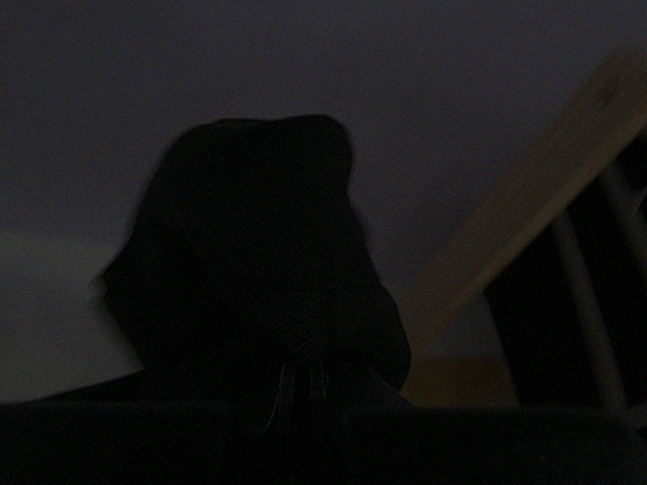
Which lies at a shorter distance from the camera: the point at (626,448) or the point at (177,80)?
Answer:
point at (626,448)
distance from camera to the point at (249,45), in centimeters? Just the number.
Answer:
56.9
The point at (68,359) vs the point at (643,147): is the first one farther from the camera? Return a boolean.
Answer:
True
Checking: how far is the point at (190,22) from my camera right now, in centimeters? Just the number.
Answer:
53.8
